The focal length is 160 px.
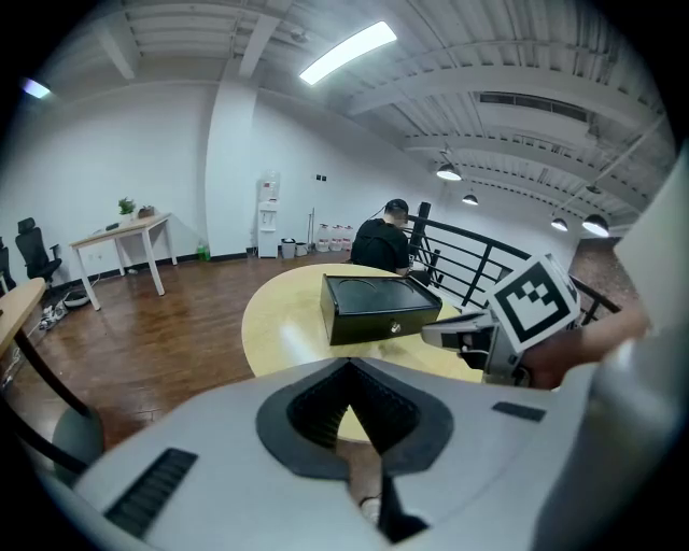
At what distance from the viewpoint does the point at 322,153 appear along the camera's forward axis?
2.42 meters

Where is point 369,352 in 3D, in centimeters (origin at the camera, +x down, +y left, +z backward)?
(13.8, -4.1, -28.6)

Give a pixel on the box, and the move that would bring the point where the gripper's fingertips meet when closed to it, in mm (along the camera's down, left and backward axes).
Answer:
[380,306], offset (-1, -54, -190)

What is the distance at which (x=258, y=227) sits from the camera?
217.0 cm

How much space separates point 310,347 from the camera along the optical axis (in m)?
0.28

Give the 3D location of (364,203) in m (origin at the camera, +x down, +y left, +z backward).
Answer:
(-1.661, -0.369, -3.414)

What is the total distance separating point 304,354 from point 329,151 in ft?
10.79

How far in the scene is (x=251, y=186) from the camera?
2.04m

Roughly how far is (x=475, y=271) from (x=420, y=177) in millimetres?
3824

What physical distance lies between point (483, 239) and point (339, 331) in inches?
76.52

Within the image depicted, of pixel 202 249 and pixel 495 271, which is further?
pixel 495 271

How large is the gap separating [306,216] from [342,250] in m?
1.05

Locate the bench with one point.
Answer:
[281, 322]

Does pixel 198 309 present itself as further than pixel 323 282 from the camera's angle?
Yes

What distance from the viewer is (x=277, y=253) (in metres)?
2.47

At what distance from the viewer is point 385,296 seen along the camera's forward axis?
13.28 inches

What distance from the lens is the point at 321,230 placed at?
2.97 meters

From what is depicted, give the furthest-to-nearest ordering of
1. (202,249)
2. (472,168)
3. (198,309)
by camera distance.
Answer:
(472,168)
(202,249)
(198,309)

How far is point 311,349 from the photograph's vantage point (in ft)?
0.90
